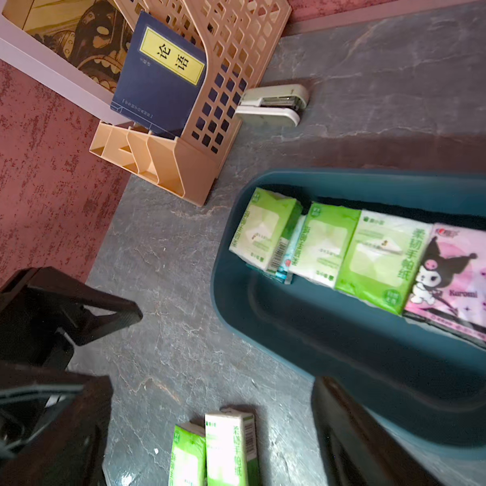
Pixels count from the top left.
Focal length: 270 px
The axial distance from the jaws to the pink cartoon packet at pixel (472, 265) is 9.9 cm.
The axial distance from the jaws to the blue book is 40.4 cm.
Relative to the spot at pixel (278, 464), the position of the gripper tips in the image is higher.
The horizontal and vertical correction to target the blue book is 6.6 cm to the left and 11.9 cm up.
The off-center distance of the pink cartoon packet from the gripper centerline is 18.2 cm to the right.
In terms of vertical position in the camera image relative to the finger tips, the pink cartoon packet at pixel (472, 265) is further up.
